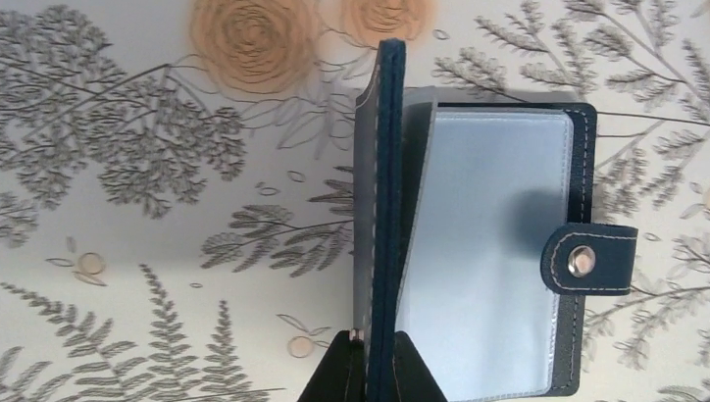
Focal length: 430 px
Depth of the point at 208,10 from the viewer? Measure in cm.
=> It's roughly 13.1 centimetres from the lens.
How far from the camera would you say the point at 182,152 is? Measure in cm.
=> Roughly 13.6 centimetres from the viewpoint.
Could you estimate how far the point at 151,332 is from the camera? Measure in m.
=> Maybe 0.142 metres.
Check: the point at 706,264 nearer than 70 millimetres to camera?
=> No.
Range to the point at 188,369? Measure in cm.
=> That's 14.4 centimetres.
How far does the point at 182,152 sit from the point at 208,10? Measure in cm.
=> It comes to 4.5 centimetres.
